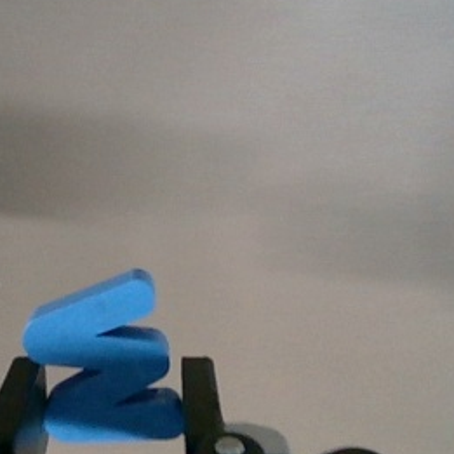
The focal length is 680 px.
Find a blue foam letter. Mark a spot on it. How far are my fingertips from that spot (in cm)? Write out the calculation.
Where the fingertips would meet: pixel (112, 388), depth ≈ 16.4 cm
Blue foam letter: pixel (108, 402), depth ≈ 14.8 cm
Forward = object depth − fingertip depth = 14.8 − 16.4 = -1.6 cm
Right of the fingertips ≈ 0.0 cm
Down from the fingertips ≈ -0.3 cm
Total distance = √(forward² + right² + down²) = √((-1.6)² + 0.0² + (-0.3)²) = 1.6 cm
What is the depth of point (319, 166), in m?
0.254
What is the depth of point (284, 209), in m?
0.262
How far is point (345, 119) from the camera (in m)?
0.246
